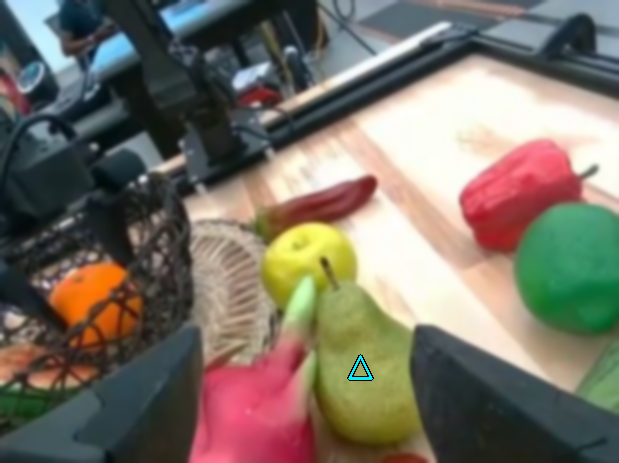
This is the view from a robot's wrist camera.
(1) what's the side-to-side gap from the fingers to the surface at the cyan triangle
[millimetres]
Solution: Looks like 43 millimetres to the right.
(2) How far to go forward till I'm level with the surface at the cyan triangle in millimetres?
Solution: Approx. 145 millimetres.
